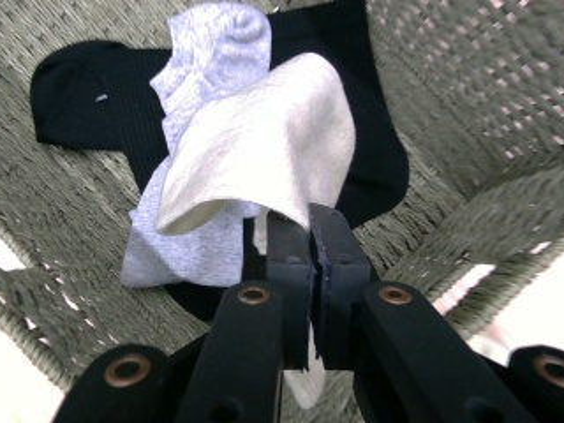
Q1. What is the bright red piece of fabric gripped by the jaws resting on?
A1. The fabric in the jaws is white rather than red, and it lies over other socks.

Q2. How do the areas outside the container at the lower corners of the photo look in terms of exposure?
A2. They look very bright and washed out.

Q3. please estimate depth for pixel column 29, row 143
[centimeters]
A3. 25.7 centimetres

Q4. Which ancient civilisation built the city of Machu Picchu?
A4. The Inca

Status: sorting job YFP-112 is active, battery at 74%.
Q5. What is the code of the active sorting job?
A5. YFP-112

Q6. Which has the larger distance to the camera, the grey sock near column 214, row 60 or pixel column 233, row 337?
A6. the grey sock near column 214, row 60

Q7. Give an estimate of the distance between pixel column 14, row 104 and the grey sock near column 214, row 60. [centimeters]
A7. 14.4 centimetres

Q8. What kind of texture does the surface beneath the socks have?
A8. A woven texture

